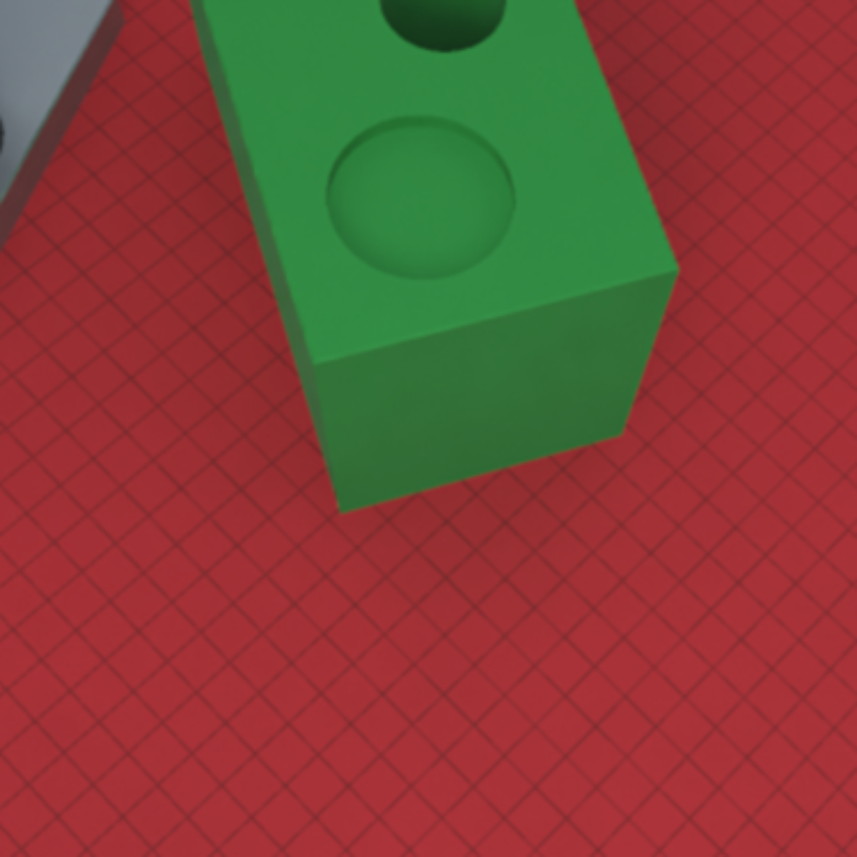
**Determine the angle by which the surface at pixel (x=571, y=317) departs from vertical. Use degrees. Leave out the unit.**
0

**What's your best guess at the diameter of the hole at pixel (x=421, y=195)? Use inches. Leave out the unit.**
1.3

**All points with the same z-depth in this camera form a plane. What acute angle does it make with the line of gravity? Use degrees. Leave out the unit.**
68

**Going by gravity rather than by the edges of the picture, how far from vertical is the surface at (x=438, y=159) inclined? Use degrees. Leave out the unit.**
90

